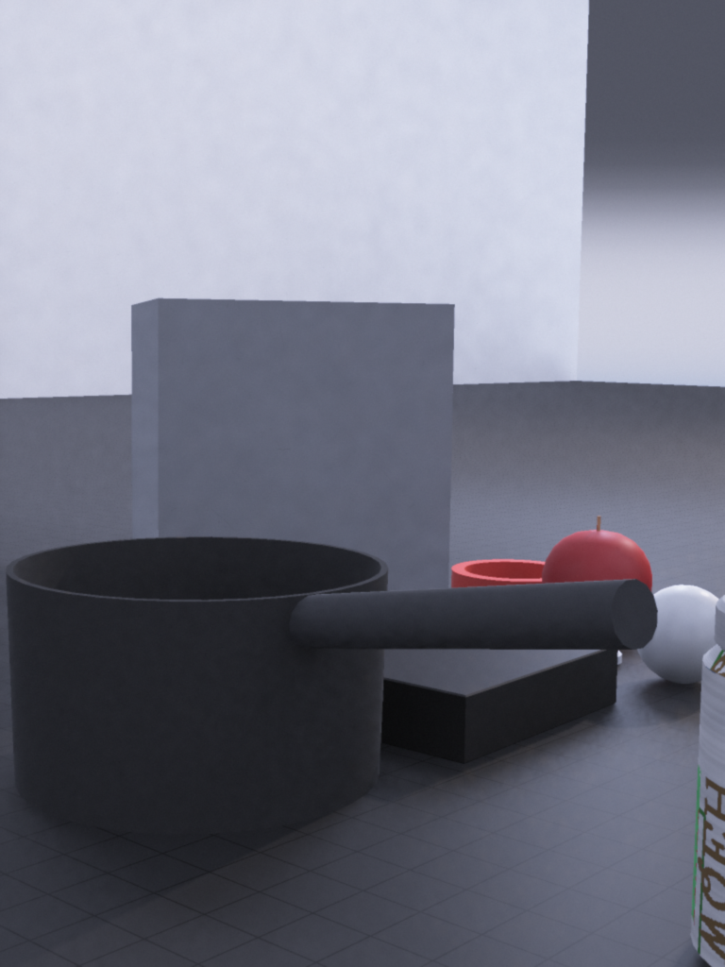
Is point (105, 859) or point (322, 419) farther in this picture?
point (322, 419)

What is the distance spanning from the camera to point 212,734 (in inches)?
21.46

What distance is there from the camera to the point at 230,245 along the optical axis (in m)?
4.412

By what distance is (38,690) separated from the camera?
1.861 feet

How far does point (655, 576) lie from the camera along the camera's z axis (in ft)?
3.786

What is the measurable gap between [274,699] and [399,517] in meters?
0.401

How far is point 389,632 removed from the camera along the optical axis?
19.79 inches

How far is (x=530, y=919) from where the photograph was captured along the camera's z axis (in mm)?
475

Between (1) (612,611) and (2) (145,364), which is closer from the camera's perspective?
(1) (612,611)

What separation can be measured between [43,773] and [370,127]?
451.3 centimetres

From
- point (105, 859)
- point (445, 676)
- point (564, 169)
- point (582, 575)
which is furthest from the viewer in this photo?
point (564, 169)

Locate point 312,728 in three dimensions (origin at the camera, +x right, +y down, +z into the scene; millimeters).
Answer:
(-20, 100, 564)

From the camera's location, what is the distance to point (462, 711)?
25.27 inches

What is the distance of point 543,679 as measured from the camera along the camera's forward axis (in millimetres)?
692

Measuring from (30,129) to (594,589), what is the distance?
367.2 cm

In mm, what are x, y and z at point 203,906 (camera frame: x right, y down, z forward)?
(-56, 148, 482)

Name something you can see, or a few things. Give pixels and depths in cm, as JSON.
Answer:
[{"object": "ball", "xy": [681, 634], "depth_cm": 77.3}]
